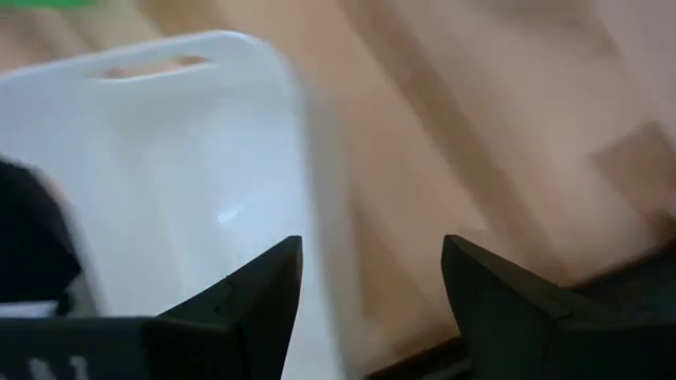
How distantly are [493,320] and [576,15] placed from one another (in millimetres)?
153

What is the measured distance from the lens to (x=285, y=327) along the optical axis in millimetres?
85

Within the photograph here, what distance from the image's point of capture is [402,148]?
0.632ft

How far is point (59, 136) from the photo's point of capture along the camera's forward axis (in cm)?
22.5

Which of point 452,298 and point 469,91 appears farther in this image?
point 469,91

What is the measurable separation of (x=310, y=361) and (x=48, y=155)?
0.231m

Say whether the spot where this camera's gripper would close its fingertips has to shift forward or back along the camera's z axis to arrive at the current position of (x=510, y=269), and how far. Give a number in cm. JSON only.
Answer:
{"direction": "back", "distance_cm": 3.0}

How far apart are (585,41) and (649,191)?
0.264 ft

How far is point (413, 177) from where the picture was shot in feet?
0.643

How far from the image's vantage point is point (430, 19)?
0.170 metres

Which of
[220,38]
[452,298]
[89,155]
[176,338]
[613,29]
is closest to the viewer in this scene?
[176,338]

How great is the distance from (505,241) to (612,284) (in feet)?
0.173

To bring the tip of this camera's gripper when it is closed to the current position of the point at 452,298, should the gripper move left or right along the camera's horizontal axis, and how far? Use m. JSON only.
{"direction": "right", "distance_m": 0.022}

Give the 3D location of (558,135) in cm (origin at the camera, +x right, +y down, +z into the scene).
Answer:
(11.0, -2.8, 17.1)

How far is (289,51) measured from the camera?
0.193 meters

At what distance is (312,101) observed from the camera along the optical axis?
0.198 meters

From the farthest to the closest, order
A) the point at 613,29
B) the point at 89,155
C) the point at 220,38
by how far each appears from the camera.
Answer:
the point at 89,155
the point at 220,38
the point at 613,29

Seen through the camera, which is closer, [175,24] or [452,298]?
[452,298]

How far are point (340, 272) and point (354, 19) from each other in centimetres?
15.2

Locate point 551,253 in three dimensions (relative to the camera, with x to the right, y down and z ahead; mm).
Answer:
(117, 35, 188)

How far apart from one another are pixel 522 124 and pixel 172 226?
0.230 meters

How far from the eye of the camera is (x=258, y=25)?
193mm

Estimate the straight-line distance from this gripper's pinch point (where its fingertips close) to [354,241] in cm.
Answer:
10.9

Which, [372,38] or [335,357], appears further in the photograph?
[335,357]

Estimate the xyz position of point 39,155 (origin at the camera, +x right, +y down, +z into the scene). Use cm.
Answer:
(-19.9, -2.4, 22.3)

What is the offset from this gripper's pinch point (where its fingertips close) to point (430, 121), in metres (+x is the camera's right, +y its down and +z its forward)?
(0.038, -0.056, 0.076)

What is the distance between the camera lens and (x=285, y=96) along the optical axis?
0.200m
